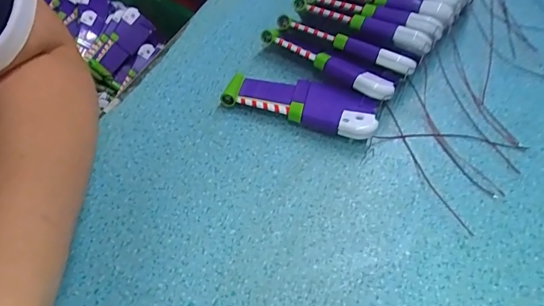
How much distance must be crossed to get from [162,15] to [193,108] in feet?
1.709

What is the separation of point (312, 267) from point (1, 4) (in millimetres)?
231

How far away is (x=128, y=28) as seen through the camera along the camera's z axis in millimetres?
720

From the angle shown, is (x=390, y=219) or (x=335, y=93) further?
(x=335, y=93)

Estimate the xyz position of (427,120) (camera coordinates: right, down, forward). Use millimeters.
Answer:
(126, -26, 341)

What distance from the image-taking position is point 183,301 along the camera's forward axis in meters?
0.252

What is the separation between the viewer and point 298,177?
1.001ft

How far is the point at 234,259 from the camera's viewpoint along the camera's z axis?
267 millimetres

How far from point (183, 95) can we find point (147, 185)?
8.8cm

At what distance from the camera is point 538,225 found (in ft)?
0.954

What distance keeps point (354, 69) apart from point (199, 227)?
0.561 feet

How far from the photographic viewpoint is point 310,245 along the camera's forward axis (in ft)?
0.903

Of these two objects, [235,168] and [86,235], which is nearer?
[86,235]

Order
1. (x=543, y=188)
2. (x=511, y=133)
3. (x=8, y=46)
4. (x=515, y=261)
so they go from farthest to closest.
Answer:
(x=511, y=133), (x=543, y=188), (x=515, y=261), (x=8, y=46)

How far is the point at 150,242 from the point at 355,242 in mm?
135

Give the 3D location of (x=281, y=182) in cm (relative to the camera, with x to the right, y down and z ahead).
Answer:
(0.7, 2.1, 30.2)

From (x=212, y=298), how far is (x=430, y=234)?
150 millimetres

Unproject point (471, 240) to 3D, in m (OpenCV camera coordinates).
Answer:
(0.133, 0.058, 0.281)

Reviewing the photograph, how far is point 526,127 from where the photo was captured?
34.3 centimetres

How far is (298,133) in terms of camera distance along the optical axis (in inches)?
12.93

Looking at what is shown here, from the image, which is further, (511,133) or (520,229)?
(511,133)

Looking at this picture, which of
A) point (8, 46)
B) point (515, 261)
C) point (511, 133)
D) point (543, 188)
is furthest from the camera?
point (511, 133)

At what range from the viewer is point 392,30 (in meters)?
0.339
